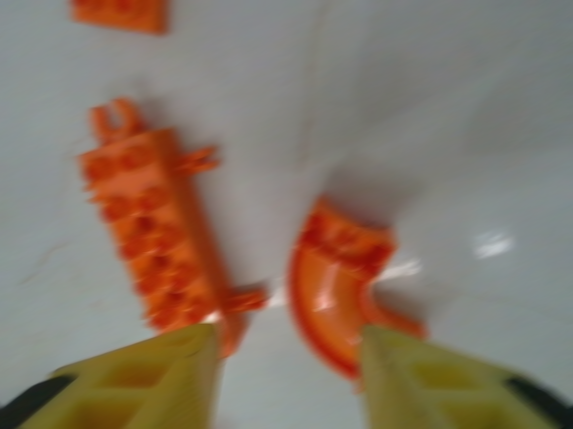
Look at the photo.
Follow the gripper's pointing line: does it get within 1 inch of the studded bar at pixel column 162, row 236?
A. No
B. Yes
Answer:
A. No
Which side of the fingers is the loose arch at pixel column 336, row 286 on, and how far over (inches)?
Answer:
0.7 inches to the right
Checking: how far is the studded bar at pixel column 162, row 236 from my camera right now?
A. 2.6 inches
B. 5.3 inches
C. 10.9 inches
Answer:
B. 5.3 inches
